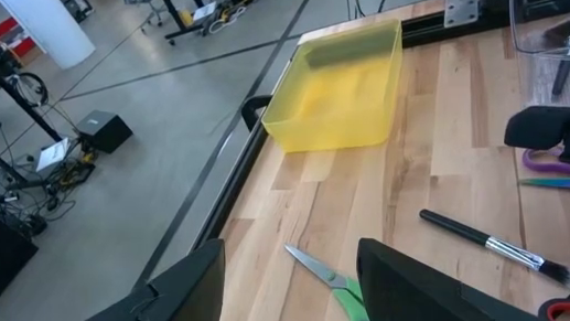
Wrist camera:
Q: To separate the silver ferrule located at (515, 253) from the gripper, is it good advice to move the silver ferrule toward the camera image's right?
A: Yes.
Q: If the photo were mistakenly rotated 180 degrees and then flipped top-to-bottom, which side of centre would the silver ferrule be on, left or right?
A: Left.
